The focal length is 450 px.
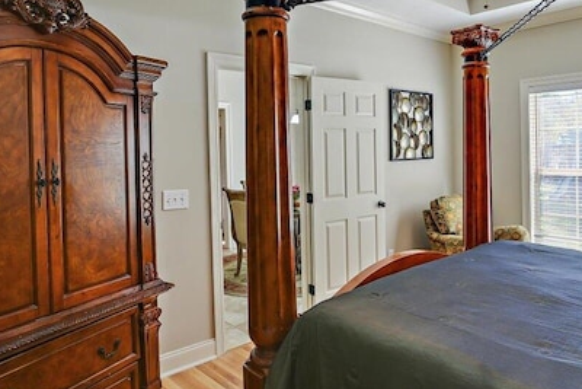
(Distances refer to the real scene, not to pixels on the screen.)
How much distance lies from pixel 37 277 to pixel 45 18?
104 centimetres

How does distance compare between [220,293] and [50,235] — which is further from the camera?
[220,293]

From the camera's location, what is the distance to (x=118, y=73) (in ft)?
7.34

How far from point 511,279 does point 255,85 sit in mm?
1399

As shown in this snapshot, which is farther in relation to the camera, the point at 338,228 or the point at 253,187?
the point at 338,228

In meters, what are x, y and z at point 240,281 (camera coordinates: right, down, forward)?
(-0.51, 0.92, 5.02)

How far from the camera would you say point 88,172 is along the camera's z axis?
7.05 feet

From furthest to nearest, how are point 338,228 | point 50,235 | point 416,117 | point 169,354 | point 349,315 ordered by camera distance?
point 416,117 → point 338,228 → point 169,354 → point 50,235 → point 349,315

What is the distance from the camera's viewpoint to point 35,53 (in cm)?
192

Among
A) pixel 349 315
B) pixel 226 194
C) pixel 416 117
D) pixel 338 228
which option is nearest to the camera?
pixel 349 315

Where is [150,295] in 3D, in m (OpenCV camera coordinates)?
(-0.68, 0.49, 2.40)

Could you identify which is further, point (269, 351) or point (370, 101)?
point (370, 101)

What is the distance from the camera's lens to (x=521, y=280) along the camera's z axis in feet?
6.32

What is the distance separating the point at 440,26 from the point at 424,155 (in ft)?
4.34

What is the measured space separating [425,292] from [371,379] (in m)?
0.51

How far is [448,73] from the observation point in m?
4.85

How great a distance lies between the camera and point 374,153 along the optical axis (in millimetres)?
4060

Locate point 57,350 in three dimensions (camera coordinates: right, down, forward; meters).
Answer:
(-0.95, 0.64, 2.06)

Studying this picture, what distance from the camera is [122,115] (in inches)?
90.0

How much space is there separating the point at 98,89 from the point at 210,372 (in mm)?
1905

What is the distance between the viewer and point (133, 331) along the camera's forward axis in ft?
7.86

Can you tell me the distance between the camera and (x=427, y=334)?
57.0 inches

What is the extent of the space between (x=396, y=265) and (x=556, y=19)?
3170mm
